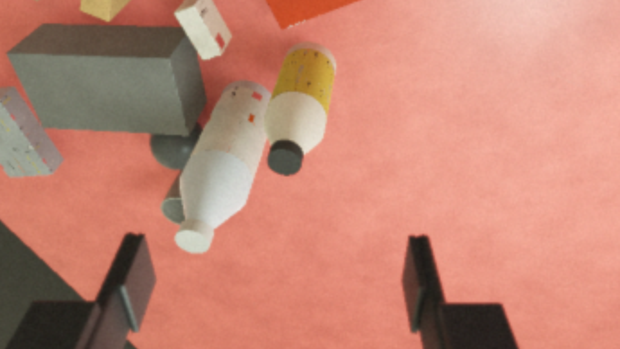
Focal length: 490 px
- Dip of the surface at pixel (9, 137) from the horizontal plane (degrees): 0
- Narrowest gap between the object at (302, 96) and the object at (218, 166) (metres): 0.033
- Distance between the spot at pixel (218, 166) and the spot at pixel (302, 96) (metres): 0.100
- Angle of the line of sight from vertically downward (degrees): 44
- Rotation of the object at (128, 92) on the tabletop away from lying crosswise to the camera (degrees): 3
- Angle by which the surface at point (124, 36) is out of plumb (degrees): 0
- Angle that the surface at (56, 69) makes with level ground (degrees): 0
